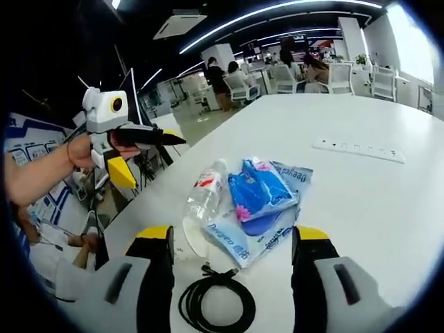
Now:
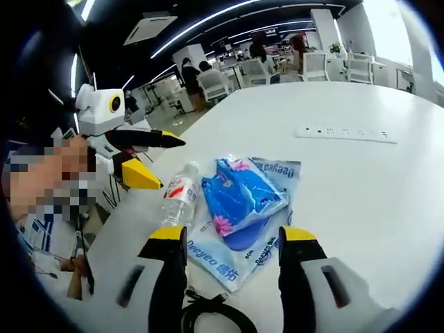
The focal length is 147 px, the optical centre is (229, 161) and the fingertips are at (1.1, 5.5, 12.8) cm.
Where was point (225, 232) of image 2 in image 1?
[244, 219]
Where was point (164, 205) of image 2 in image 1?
[193, 192]
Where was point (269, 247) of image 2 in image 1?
[277, 235]
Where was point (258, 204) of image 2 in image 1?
[273, 199]
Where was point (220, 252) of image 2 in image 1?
[237, 235]
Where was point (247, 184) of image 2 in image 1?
[267, 183]
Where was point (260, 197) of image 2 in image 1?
[276, 194]
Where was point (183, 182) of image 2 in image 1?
[212, 175]
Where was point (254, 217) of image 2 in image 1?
[269, 209]
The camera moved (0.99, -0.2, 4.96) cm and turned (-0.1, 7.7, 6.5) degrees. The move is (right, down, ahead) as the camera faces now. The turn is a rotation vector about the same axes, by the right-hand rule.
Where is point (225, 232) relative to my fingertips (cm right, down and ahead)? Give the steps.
In image 1: (244, 219)
Lens distortion: too large to triangulate
Estimated depth ≈ 17.3 cm
Right of the camera ≈ -0.5 cm
Down from the camera ≈ 9.1 cm
Offset = (right, down, depth) − fingertips = (-0.5, 9.1, 17.3) − (1.1, 5.5, 12.8) = (-1.6, 3.6, 4.5) cm
Between the fingers? no
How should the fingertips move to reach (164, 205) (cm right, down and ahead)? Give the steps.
In image 1: (193, 192)
Lens distortion: too large to triangulate
Estimated depth ≈ 21.3 cm
Right of the camera ≈ -10.6 cm
Down from the camera ≈ 7.0 cm
Offset = (right, down, depth) − fingertips = (-10.6, 7.0, 21.3) − (1.1, 5.5, 12.8) = (-11.7, 1.5, 8.5) cm
Between the fingers? no
